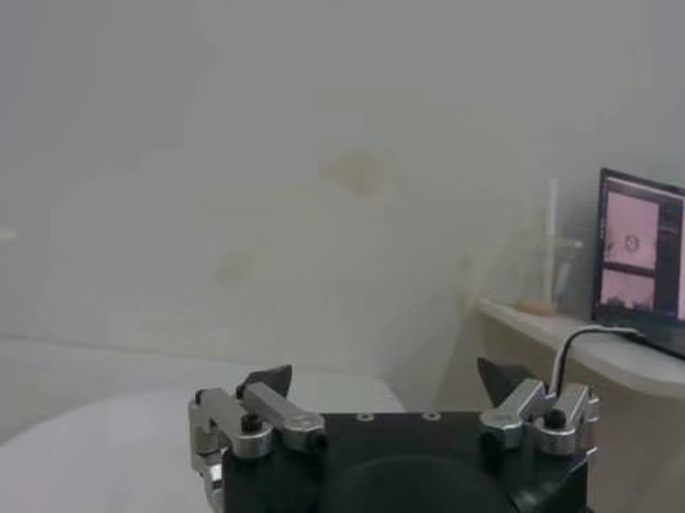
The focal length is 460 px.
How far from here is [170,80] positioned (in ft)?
2.14

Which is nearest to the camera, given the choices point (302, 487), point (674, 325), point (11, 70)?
point (302, 487)

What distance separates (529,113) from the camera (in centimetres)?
76.9

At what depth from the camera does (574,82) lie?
2.557 ft

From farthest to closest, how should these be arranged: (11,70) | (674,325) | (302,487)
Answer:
(674,325) → (11,70) → (302,487)

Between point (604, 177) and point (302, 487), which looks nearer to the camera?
point (302, 487)

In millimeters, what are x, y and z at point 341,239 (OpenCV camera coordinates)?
(-1, -27, 725)

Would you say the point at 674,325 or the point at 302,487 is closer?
the point at 302,487

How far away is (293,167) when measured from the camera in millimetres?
698

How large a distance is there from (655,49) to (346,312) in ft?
2.40

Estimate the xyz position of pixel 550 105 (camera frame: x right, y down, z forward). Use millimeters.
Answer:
(358, -260, 775)

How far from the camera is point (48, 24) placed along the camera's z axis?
24.53 inches

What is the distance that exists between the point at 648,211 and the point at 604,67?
0.26 metres

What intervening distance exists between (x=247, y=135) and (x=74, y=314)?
0.35m

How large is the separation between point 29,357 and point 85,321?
0.08 metres

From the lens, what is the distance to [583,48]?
0.78m

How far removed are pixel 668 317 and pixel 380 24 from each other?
677 millimetres

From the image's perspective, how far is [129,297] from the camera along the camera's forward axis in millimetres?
671

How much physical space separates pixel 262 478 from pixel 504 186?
0.73 metres

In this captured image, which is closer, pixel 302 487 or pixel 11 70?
pixel 302 487

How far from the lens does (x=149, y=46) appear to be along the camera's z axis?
0.64m

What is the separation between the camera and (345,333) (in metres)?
0.74

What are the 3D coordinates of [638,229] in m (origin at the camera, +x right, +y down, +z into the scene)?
(0.505, -0.046, 0.755)
